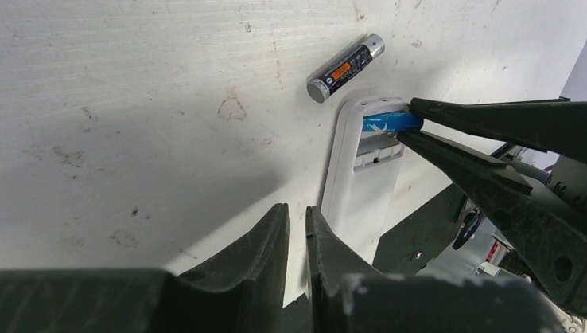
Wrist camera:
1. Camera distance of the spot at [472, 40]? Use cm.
Looks like 23.8 centimetres.
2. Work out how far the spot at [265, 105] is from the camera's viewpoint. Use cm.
The camera is 13.7 centimetres from the spot at [265, 105].
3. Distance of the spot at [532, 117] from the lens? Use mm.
Close to 126 millimetres.
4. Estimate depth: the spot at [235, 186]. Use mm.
The depth is 146 millimetres.
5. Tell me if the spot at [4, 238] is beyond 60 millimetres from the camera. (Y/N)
Y.
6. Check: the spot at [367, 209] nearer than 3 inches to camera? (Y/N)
N.
